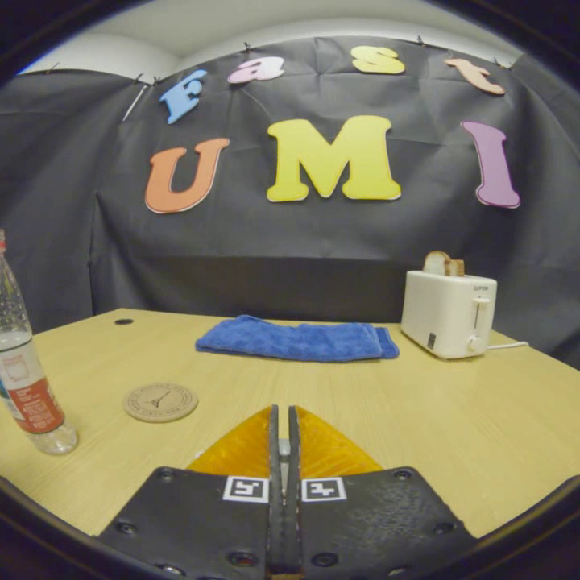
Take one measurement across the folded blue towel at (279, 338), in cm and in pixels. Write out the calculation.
True size ≈ 36.9 cm
Edge pixels: (205, 333), (396, 346)
Size in pixels = √((396 - 205)² + (346 - 333)²) = 191 px
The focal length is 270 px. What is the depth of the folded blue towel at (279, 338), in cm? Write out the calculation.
Depth = focal length × true size / size in pixels = 270 × 36.9 / 191 = 52.2 cm
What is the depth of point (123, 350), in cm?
43.4
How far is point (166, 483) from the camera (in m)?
0.06
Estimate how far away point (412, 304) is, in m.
0.54
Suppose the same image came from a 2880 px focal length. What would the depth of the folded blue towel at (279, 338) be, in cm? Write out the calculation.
Depth = focal length × true size / size in pixels = 2880 × 36.9 / 191 = 556.4 cm
